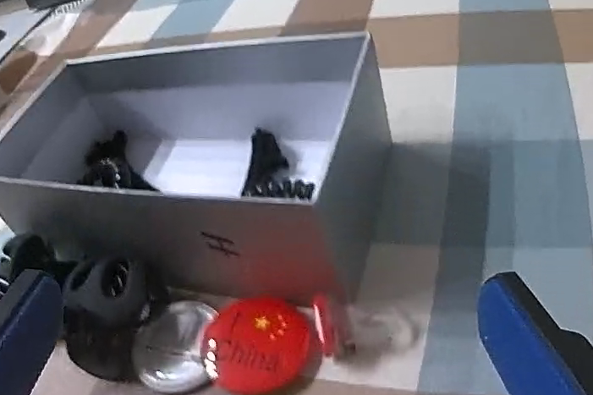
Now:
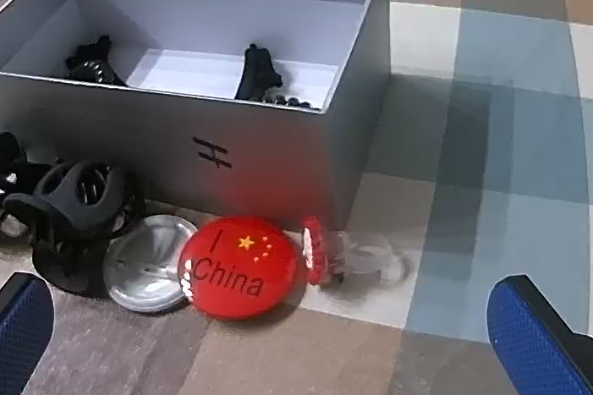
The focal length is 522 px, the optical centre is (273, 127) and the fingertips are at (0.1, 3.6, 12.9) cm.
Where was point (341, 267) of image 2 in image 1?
[352, 339]
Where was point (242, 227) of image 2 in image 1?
[258, 308]
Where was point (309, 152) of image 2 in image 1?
[310, 236]
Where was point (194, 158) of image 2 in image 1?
[205, 250]
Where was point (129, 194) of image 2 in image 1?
[152, 285]
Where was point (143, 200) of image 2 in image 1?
[165, 289]
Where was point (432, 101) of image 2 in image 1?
[433, 164]
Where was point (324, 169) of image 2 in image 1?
[326, 250]
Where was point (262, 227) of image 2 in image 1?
[277, 307]
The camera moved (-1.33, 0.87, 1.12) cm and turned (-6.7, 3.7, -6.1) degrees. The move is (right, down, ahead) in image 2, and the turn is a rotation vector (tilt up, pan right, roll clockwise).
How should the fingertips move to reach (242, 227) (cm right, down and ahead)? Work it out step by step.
In image 1: (258, 308)
Lens distortion: small
Without the rotation = (258, 308) rotated by (6.7, -3.7, 6.1) degrees = (210, 239)
Disparity in x = 210 - 242 = -32 px
Pixels from centre = 210 - 273 = -63 px
Depth = (focal length · move right - pixels from centre · move ahead) / disparity = (522 · (-1.33) - (-63) · 1.12) / (-32) = (-694.26 - (-70.56)) / (-32) = -623.7 / (-32) = 19.5 cm
Right of the camera = (x - centre x) · depth / focal length = (242 - 273) · 19.5 / 522 = -1.2 cm
Down from the camera = (y - centre y) · depth / focal length = (227 - 127) · 19.5 / 522 = 3.7 cm
From the fingertips = (right, down, depth) - fingertips = (-1.2, 3.7, 19.5) - (0.1, 3.6, 12.9) = (-1.3, 0.1, 6.6) cm
Would the fingertips close on that exact spot? no
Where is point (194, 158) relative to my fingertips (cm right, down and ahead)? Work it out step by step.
In image 1: (205, 250)
Lens distortion: small
Without the rotation = (205, 250) rotated by (6.7, -3.7, 6.1) degrees = (163, 179)
Disparity in x = 163 - 194 = -31 px
Pixels from centre = 163 - 273 = -110 px
Depth = (focal length · move right - pixels from centre · move ahead) / disparity = (522 · (-1.33) - (-110) · 1.12) / (-31) = (-694.26 - (-123.2)) / (-31) = -571.06 / (-31) = 18.4 cm
Right of the camera = (x - centre x) · depth / focal length = (194 - 273) · 18.4 / 522 = -2.8 cm
Down from the camera = (y - centre y) · depth / focal length = (158 - 127) · 18.4 / 522 = 1.1 cm
From the fingertips = (right, down, depth) - fingertips = (-2.8, 1.1, 18.4) - (0.1, 3.6, 12.9) = (-2.9, -2.5, 5.5) cm
Would the fingertips close on that exact spot? no
